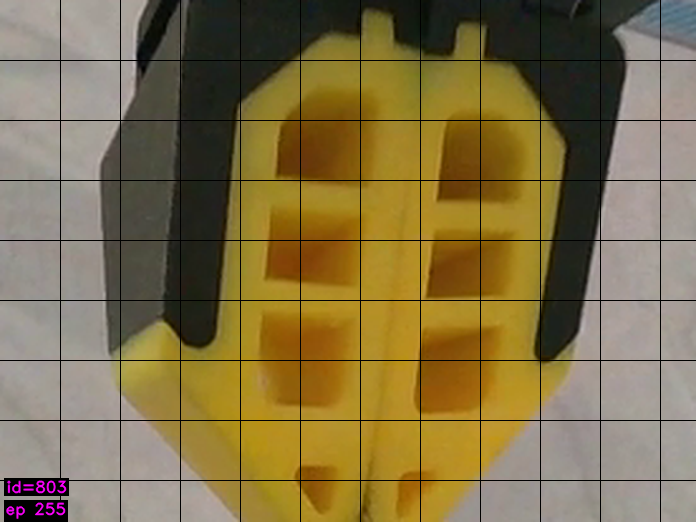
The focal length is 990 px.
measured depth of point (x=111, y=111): 463 millimeters
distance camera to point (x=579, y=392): 468 millimeters
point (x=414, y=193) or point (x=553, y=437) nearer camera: Point (x=414, y=193)
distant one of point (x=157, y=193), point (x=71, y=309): Point (x=71, y=309)
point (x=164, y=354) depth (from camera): 101 millimeters
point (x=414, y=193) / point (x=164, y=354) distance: 32 millimeters
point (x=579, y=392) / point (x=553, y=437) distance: 33 millimeters
